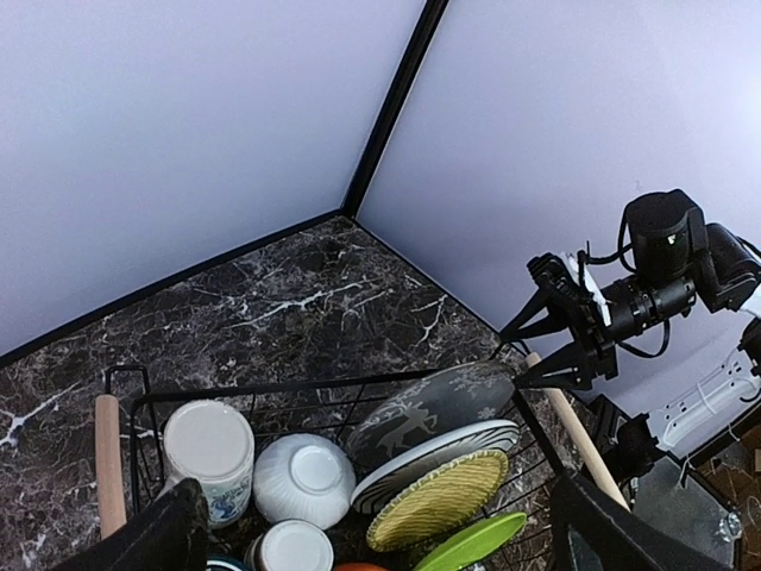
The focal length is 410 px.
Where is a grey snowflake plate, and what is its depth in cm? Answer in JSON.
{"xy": [469, 393], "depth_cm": 42.6}
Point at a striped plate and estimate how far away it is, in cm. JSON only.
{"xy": [490, 434], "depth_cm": 38.0}
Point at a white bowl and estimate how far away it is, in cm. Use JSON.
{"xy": [304, 481], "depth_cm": 36.9}
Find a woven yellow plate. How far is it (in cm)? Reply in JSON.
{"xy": [440, 502], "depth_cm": 41.6}
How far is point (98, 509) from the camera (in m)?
0.327
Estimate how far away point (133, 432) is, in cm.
27.9
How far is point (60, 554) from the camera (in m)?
0.271
